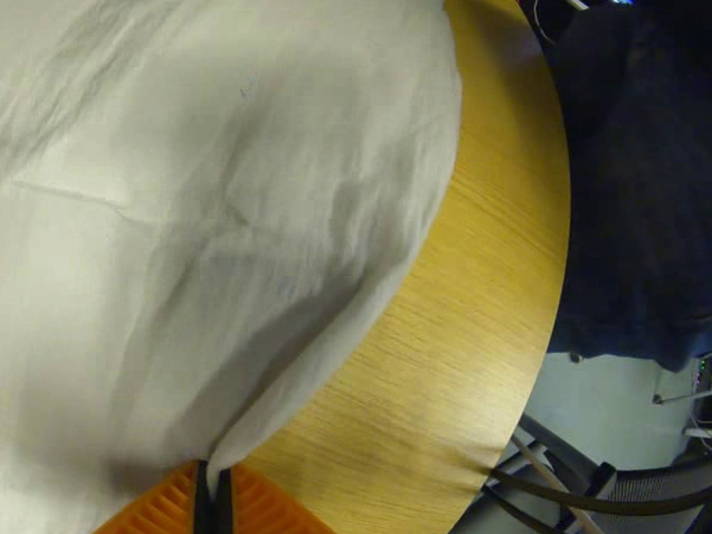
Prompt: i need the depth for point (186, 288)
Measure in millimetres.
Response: 120 mm

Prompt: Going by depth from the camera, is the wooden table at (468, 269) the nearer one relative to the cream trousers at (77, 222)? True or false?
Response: False

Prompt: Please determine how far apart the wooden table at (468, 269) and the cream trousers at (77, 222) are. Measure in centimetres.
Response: 16.1 cm

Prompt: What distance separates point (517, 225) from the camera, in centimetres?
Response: 18.6 cm

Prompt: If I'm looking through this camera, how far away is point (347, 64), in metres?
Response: 0.157 m

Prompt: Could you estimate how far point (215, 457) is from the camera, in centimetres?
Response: 11.2 cm

